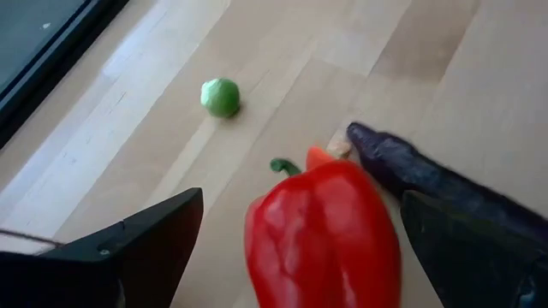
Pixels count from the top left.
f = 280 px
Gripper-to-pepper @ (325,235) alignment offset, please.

Right: 1.0 cm, then down: 1.4 cm

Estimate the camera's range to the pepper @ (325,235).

11.5 cm

